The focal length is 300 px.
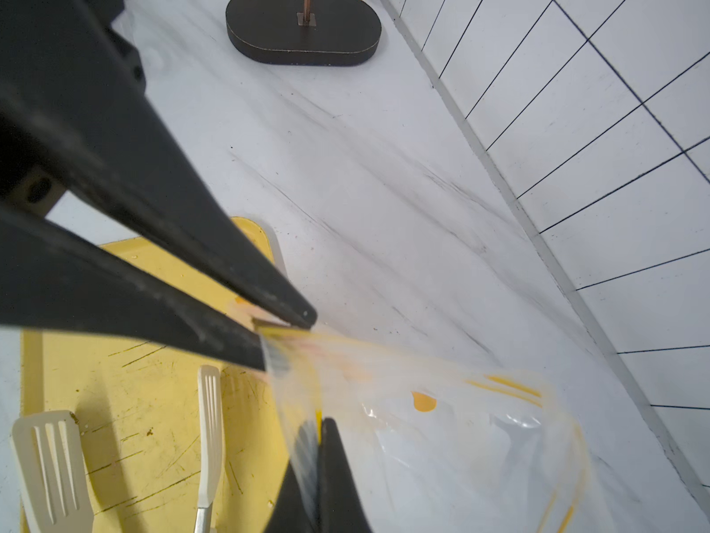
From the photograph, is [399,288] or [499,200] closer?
[399,288]

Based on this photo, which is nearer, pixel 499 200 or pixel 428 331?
pixel 428 331

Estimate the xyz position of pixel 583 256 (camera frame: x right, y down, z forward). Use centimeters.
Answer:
(26.4, -1.1, 38.7)

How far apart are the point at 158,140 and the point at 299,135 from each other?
349 mm

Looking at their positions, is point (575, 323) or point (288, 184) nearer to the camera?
point (288, 184)

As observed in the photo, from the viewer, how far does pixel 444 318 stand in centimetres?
33.3

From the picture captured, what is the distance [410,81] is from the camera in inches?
17.53

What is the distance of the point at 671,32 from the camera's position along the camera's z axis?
276 millimetres

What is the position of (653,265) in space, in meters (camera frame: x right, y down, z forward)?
(0.291, -0.001, 0.335)

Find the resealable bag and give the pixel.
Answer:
(432, 438)

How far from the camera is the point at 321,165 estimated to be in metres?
0.360

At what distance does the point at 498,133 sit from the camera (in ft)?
1.396

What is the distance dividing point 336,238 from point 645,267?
1.029 feet

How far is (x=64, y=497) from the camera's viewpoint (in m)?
0.177

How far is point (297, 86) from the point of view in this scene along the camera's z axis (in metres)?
0.393

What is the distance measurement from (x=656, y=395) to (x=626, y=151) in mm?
247

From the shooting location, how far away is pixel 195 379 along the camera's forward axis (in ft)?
0.818

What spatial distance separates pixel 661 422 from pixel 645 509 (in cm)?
9.1
